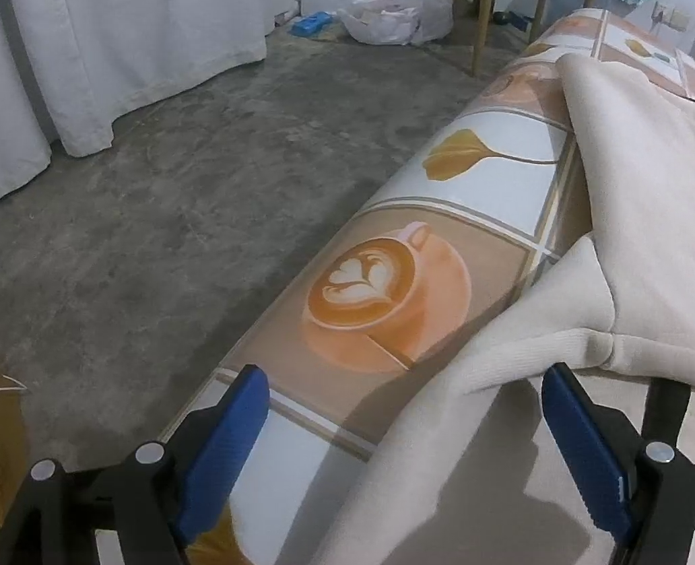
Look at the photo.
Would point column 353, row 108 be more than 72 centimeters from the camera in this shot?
yes
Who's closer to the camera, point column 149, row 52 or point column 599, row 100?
point column 599, row 100
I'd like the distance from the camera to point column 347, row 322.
~14.0 centimeters
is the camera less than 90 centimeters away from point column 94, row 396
yes
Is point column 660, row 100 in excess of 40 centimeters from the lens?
no
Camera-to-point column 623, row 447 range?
~6.6 centimeters
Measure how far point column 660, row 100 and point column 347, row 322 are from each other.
~24.3 centimeters
